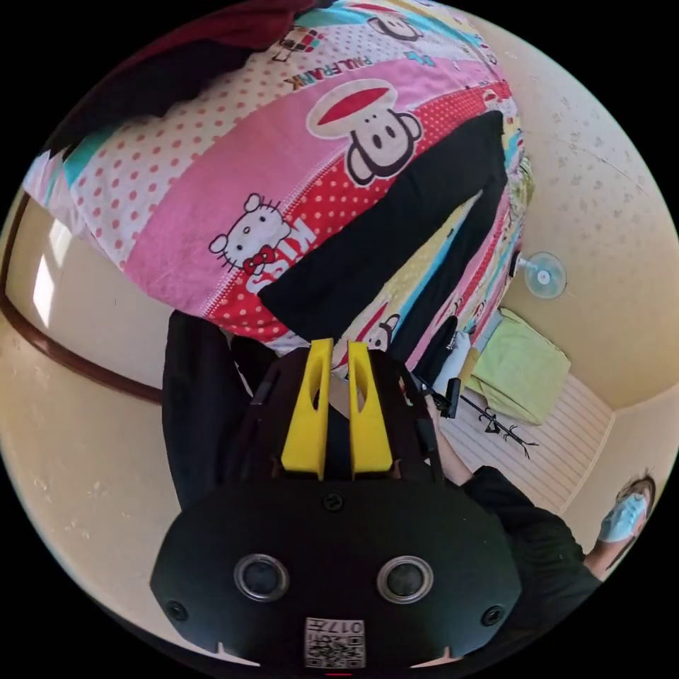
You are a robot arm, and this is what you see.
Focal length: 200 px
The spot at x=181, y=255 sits 4.8 inches from the camera.
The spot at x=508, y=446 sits 58.8 inches from the camera.
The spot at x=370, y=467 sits 2.4 inches from the camera.
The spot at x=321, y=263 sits 8.3 inches from the camera.
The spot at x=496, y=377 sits 60.7 inches from the camera.
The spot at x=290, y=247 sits 7.1 inches from the camera.
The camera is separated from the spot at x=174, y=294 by 5.6 inches.
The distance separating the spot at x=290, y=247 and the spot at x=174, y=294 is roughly 4.8 inches.
